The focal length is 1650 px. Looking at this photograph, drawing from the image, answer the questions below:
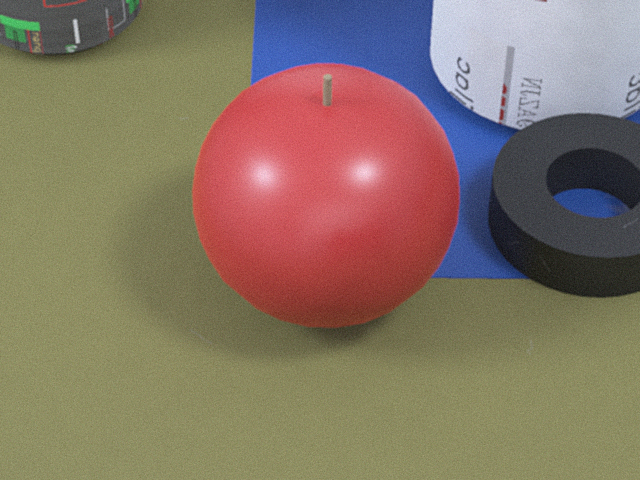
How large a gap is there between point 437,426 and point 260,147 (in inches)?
3.89

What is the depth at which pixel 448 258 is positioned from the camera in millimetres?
538

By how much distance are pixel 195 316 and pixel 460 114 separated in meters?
0.130

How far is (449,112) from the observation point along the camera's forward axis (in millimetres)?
586

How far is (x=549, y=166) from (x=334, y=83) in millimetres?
93

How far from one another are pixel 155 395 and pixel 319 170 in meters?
0.089

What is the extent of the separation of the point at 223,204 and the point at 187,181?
8.7 cm

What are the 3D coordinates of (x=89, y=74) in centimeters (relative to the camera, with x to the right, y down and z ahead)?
(-8.4, -6.0, 60.0)

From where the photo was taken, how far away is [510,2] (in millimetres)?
536

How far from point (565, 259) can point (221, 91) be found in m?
0.148

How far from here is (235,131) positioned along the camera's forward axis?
480 millimetres

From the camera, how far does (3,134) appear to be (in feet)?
1.895

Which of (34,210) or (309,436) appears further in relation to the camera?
(34,210)

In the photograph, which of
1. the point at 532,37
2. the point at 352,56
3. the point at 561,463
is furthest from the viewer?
the point at 352,56

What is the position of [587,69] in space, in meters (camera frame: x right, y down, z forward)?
(0.089, -0.057, 0.550)

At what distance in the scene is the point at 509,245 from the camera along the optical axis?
531mm

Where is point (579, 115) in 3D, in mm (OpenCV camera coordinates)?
(87, -42, 557)

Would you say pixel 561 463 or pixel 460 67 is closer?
pixel 561 463

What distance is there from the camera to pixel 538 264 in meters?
0.525

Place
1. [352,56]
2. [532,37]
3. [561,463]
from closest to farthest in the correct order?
[561,463] < [532,37] < [352,56]

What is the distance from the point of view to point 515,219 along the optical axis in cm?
52.4

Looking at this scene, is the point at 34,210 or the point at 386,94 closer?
the point at 386,94

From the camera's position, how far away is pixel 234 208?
47.5 cm
